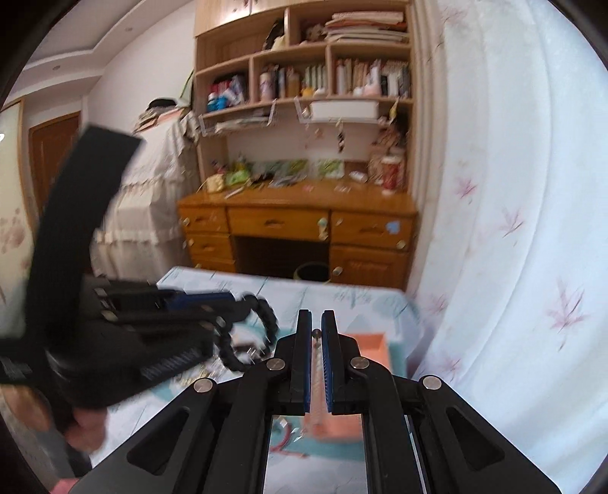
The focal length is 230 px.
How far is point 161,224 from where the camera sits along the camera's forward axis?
1.15 meters

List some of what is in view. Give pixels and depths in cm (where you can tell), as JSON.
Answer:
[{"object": "bracelet", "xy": [266, 321]}, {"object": "orange box", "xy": [369, 346], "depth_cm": 40.5}, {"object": "thin pale gold chain", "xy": [317, 362]}]

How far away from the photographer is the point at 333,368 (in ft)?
0.26

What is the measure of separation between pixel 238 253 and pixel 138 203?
758mm

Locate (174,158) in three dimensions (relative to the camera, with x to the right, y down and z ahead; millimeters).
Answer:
(-829, -613, 1108)

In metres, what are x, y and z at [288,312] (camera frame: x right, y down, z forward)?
(-0.057, 0.115, 0.518)

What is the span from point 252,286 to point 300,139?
1.09 m

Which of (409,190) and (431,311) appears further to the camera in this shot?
(409,190)

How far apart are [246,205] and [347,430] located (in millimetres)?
977

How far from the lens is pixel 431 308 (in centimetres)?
62.0

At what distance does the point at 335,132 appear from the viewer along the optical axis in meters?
1.24

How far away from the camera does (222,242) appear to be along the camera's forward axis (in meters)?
1.18

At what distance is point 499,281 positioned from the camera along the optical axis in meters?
0.28

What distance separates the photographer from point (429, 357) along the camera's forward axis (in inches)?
20.14

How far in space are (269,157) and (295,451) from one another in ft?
5.04

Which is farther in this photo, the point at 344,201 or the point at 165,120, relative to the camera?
the point at 165,120

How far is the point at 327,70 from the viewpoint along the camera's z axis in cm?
90.1

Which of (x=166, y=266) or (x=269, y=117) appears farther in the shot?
(x=166, y=266)
